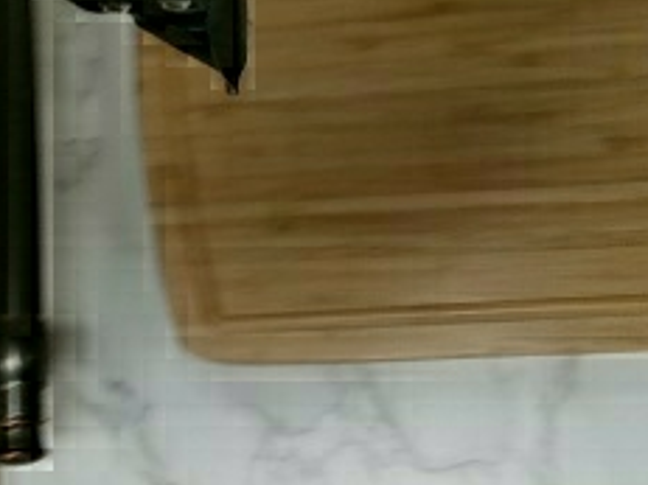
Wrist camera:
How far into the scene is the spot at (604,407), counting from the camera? 39.7 centimeters
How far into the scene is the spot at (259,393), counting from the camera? 40.6 centimeters
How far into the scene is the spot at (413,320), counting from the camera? 39.4 centimeters
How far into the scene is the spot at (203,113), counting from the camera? 41.4 centimeters
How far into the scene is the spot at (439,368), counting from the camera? 40.3 centimeters
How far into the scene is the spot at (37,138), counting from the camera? 35.1 centimeters
